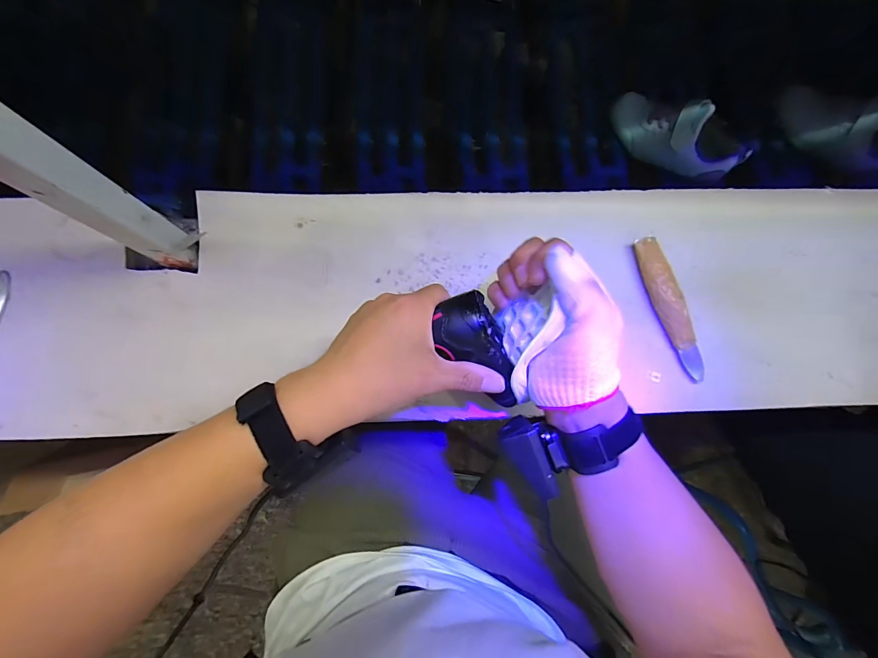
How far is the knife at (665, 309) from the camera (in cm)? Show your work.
Edges: (641, 239), (702, 380)
True span across the line of sight: about 17.2 cm
Span in pixels = sqrt((702 - 641)^2 + (380 - 239)^2) = 154 px
Focal length: about 380 px
Distance = focal length * true span / span in pixels = 380 * 17.2 / 154 = 42.4 cm
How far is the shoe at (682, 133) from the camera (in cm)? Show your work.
Edges: (617, 135), (751, 150)
True span across the line of sight: about 17.7 cm
Span in pixels = sqrt((751 - 617)^2 + (150 - 135)^2) = 135 px
Distance = focal length * true span / span in pixels = 380 * 17.7 / 135 = 49.8 cm
